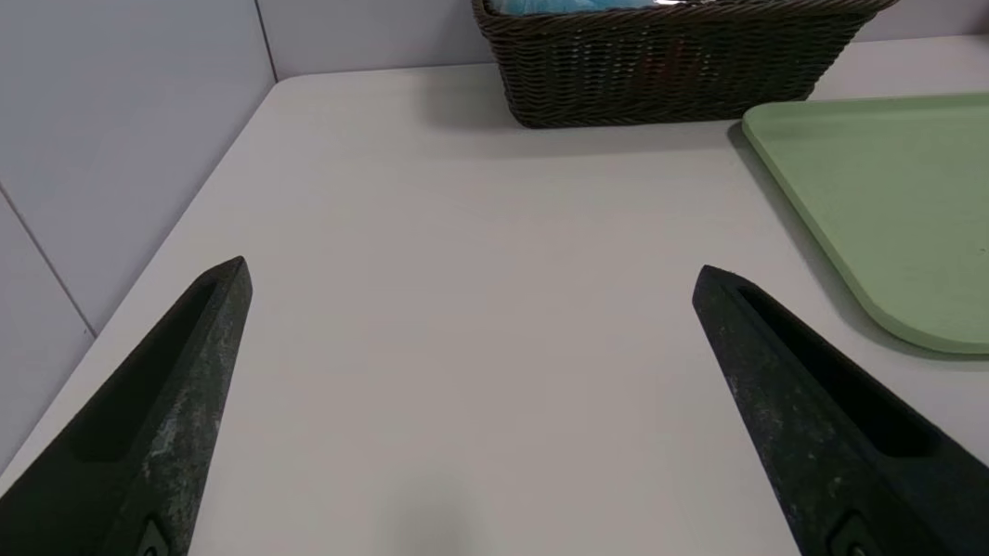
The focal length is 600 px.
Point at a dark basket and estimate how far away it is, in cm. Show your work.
Location: (681, 61)
Edge pixels: (491, 48), (858, 29)
Size in the image = √((858 - 491)² + (48 - 29)²) = 367 px
True size ≈ 25.3 cm
Depth = focal length × true size / size in the image = 600 × 25.3 / 367 = 41.4 cm
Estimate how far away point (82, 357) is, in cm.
34.7
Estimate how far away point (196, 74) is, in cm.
48.7
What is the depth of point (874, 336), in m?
0.294
